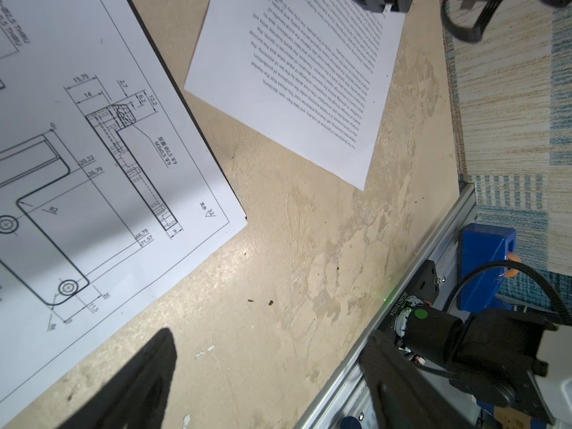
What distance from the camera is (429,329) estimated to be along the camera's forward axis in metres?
0.314

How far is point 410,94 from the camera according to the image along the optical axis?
1.054 ft

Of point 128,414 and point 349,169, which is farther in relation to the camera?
point 349,169

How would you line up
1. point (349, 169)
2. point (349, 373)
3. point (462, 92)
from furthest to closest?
point (462, 92) > point (349, 373) > point (349, 169)

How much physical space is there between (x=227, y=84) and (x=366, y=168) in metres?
0.179

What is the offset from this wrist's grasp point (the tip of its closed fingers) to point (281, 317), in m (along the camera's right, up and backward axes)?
(-0.001, -0.042, -0.131)

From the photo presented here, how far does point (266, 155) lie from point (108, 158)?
10.9 centimetres

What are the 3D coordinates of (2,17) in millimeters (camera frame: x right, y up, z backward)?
(-128, 83, -100)

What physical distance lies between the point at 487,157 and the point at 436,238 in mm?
181

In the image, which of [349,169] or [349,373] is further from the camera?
[349,373]

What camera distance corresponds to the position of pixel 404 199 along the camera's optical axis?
33.8 cm

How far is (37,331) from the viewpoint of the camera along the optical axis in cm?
12.1

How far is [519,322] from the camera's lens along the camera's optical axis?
26.6 cm

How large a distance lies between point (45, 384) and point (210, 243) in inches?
4.39

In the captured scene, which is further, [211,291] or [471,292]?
[471,292]

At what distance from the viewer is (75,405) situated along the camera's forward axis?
13.7 cm

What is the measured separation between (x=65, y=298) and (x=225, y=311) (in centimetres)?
10.0

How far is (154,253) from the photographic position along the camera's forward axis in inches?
5.96

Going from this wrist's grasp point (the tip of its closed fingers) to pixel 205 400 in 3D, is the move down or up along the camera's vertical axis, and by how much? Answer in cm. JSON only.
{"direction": "down", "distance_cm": 8.8}

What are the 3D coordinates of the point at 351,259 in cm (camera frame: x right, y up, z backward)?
(7.6, -4.9, -28.2)

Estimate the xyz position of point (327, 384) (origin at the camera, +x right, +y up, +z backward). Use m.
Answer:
(0.046, -0.182, -0.280)

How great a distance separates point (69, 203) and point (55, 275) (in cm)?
3.6

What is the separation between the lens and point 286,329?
23.2cm

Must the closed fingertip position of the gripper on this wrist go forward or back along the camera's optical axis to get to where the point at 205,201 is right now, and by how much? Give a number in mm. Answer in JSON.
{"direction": "forward", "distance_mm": 73}

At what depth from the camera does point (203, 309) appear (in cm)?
17.9

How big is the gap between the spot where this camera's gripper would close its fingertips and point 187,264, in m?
0.097

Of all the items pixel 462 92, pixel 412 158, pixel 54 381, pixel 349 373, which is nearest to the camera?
pixel 54 381
